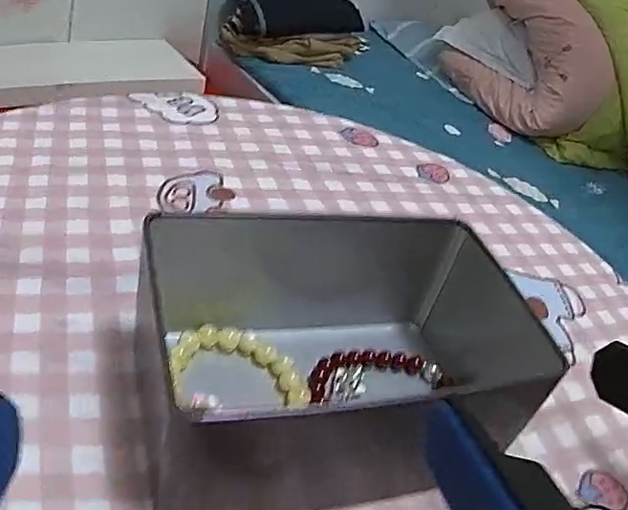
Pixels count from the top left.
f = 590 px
Query: depth from camera for the point at (550,467)
Use metres.
Result: 0.25 meters
Query: depth from camera for the point at (613,167)
Use metres.
Result: 1.43 meters
Query: depth from camera for the point at (548,491)
Use metres.
Result: 0.08 meters
Query: depth from camera for the point at (170,56)
Use metres.
Result: 1.38 meters
